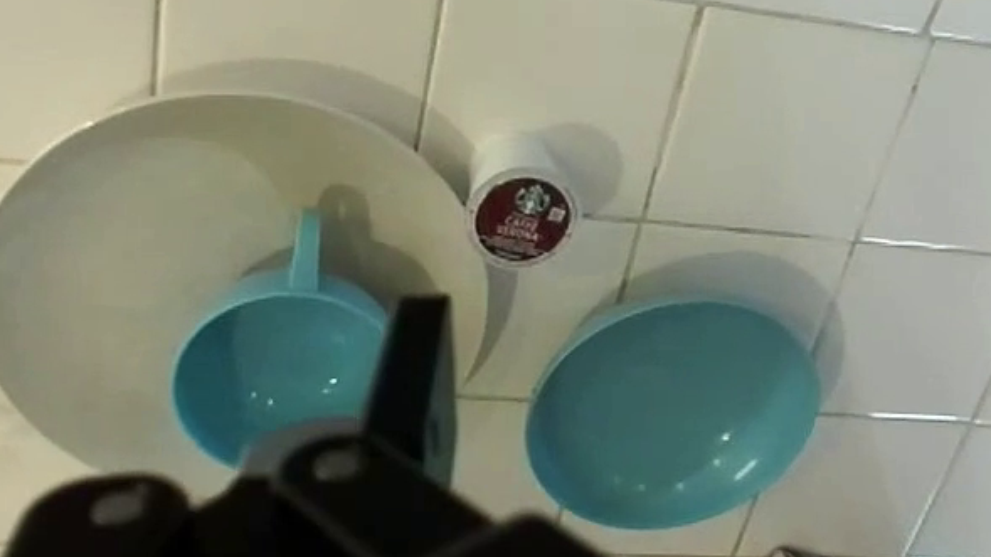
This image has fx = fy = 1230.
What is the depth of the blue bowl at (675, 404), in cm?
60.4
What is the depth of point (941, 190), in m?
0.604
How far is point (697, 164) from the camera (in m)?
0.575
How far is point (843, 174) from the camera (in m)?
0.590
